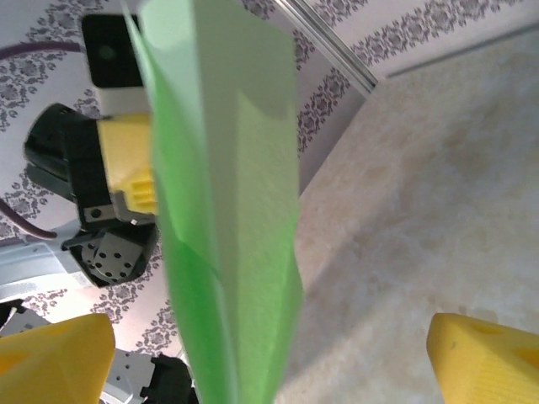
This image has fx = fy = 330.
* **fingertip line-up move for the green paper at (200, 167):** left by 0.02 meters; up by 0.04 meters
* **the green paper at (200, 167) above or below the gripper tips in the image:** above
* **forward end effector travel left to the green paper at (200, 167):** 0.03 meters
